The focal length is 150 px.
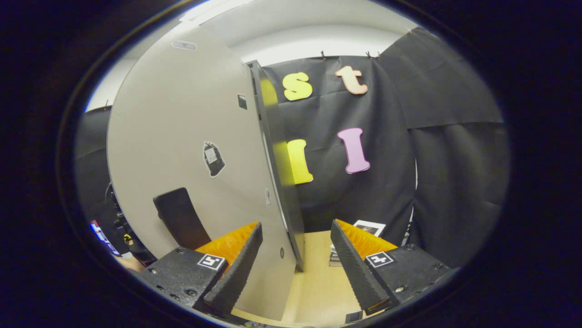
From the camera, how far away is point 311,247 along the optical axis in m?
0.616

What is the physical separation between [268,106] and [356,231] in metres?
0.409

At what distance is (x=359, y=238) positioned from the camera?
10.0 centimetres

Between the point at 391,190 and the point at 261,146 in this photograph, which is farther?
the point at 391,190

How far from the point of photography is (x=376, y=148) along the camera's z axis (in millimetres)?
700

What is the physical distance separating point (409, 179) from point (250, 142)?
89.1 cm

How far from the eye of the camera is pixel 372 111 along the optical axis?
2.204 ft

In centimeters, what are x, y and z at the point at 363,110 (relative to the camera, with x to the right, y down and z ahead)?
(40.3, -36.1, 68.9)

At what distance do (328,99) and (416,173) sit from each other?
0.742m

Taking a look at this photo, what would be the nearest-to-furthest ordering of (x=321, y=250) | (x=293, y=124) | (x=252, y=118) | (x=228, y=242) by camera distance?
(x=228, y=242) → (x=252, y=118) → (x=321, y=250) → (x=293, y=124)

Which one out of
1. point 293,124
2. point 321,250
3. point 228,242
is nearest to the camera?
point 228,242

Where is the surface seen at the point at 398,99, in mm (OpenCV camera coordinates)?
(649, -470, 609)

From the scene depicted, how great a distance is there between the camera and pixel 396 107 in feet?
2.055

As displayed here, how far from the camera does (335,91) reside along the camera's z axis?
28.38 inches

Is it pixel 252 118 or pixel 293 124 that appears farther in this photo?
pixel 293 124

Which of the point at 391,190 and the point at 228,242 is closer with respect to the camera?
the point at 228,242

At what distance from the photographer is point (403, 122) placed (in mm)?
628

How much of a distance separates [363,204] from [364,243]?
0.763 meters

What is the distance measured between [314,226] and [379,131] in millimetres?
731

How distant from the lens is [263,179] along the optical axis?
0.346m

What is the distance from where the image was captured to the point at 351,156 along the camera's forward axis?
2.413ft

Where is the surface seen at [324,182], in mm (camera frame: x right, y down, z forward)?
(179, 92, 770)

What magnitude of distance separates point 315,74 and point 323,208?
3.025 feet
